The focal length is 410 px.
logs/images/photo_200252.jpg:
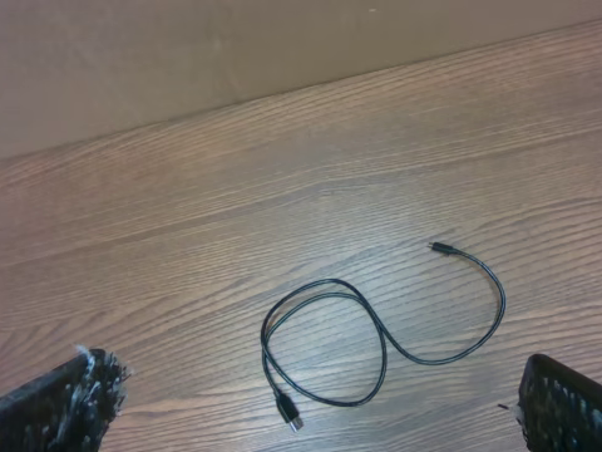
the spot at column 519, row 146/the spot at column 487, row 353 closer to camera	The spot at column 487, row 353
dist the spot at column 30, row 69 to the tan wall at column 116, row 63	3.6 inches
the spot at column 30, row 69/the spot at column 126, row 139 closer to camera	The spot at column 30, row 69
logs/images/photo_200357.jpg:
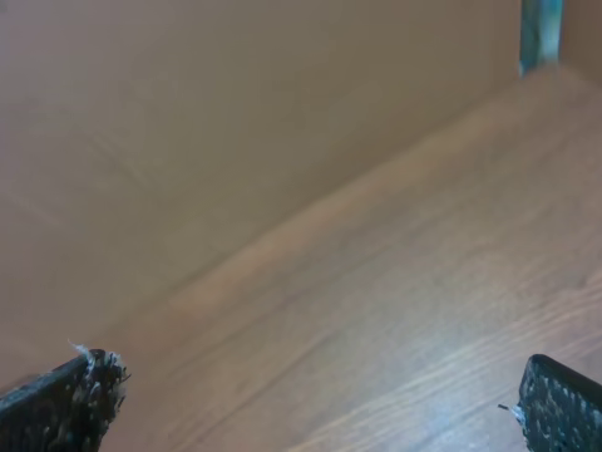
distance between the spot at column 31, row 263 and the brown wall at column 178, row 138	12.8 inches
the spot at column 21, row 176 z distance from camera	22.4 inches
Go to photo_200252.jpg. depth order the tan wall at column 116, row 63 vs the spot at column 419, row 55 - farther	The spot at column 419, row 55
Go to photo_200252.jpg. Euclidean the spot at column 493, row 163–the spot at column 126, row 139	20.2 inches
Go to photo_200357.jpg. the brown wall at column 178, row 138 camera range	24.0 inches
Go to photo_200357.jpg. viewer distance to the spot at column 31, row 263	26.8 inches
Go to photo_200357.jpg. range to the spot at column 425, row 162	28.7 inches
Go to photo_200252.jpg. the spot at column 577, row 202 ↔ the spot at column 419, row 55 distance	11.4 inches
